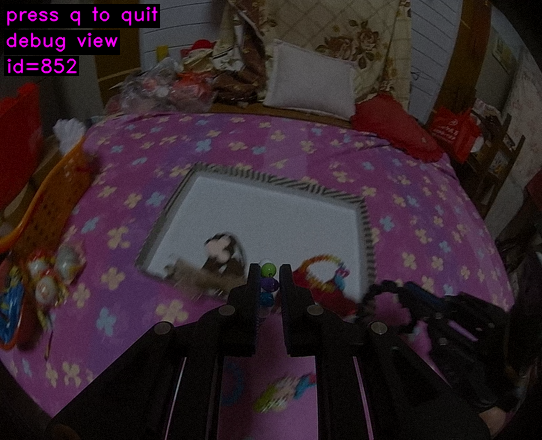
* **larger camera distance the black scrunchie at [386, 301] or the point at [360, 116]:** The point at [360, 116].
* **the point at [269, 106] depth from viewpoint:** 773 mm.
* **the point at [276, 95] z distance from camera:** 758 mm.
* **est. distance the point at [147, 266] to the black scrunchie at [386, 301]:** 375 mm.
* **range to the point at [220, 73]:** 694 mm.
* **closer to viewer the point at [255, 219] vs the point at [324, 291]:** The point at [324, 291].
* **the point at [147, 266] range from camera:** 268 mm.
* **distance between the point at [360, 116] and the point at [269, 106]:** 391 mm.
